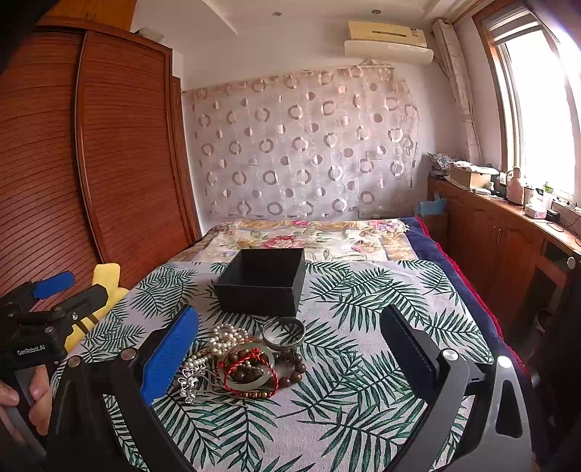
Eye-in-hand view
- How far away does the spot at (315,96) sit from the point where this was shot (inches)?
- 69.1 inches
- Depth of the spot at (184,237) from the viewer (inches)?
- 55.0 inches
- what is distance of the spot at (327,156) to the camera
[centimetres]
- 198.5 centimetres
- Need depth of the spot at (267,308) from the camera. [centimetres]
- 33.1 centimetres
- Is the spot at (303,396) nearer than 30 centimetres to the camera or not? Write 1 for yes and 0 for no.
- 1
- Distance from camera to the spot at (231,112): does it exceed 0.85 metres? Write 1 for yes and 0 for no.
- 1
